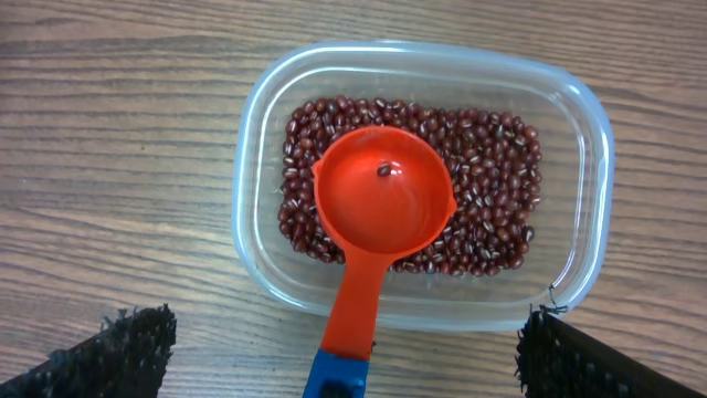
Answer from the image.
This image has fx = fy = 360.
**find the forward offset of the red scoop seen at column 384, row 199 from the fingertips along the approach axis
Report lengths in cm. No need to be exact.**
9

